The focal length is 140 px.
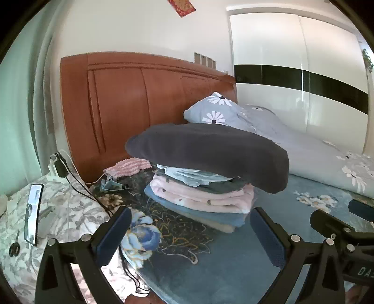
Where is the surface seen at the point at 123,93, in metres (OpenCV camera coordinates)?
(-0.309, -0.333, 0.566)

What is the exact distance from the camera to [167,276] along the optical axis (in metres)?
0.236

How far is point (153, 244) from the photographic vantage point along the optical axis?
31.1cm

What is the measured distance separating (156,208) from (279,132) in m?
1.148

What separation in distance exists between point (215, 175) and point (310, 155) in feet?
2.497

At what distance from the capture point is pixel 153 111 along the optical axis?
0.722 m

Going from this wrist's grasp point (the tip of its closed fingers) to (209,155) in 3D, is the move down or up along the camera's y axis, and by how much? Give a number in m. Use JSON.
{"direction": "up", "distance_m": 0.053}

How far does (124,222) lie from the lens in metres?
0.098

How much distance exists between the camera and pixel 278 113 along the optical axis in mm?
1531

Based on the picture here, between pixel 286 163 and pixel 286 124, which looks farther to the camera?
pixel 286 124

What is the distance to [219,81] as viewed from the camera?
4.029 feet

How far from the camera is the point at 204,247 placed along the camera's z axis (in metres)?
0.308

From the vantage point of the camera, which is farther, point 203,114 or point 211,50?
point 211,50

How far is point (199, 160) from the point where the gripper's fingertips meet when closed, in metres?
0.176

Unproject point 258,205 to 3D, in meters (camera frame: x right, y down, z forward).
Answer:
(0.235, 0.139, 0.434)

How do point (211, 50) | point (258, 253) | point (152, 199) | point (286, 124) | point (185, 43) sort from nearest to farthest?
1. point (258, 253)
2. point (152, 199)
3. point (185, 43)
4. point (211, 50)
5. point (286, 124)

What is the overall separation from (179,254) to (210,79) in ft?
4.199

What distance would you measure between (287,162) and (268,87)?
5.820 ft

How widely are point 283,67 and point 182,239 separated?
2075mm

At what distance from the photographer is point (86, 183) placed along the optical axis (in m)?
0.482

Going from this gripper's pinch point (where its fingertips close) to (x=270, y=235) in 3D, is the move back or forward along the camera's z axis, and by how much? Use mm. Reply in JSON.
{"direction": "back", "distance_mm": 52}

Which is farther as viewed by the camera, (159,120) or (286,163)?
(159,120)

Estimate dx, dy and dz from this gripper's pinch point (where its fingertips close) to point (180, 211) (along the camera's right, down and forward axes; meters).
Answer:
(-0.025, 0.100, 0.267)

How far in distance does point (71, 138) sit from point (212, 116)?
73.7 centimetres

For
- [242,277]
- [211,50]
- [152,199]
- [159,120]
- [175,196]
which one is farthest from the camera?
[211,50]

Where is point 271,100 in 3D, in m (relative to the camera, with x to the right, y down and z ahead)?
(1.084, -0.835, 1.521)

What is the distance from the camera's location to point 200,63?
1.145 metres
